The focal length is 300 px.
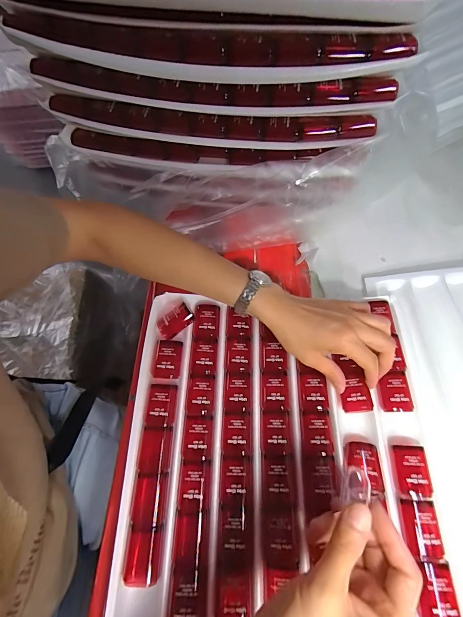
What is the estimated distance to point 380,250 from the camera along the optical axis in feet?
1.339

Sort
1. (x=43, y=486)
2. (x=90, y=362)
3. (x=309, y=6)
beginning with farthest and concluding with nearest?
(x=90, y=362)
(x=43, y=486)
(x=309, y=6)

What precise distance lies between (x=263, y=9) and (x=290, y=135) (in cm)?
12.2

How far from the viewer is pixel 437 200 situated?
1.264 feet

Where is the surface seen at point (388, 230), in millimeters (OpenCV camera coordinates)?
(220, -112, 402)

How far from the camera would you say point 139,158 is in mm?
372

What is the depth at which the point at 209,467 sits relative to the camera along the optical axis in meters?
0.321

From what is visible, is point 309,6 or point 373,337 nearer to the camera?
point 309,6

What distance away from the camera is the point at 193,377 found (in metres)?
0.347

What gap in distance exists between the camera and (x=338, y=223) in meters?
0.388

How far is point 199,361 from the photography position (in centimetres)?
35.2

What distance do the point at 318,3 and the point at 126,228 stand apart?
237 mm

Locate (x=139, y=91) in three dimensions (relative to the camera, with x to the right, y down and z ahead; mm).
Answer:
(-92, -218, 280)

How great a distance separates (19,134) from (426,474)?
5.999 ft

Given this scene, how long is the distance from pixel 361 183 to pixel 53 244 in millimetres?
354

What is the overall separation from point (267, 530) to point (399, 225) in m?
0.388

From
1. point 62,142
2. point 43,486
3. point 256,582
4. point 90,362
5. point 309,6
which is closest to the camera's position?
point 309,6

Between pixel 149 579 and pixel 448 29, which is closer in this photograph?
pixel 149 579

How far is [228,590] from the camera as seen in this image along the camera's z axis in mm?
290

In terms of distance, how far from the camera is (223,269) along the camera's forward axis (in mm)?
307

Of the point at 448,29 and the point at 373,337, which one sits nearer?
the point at 373,337

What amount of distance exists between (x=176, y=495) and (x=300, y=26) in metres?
0.434

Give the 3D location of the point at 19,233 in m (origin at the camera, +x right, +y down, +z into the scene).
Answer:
(-0.164, -0.061, 0.236)
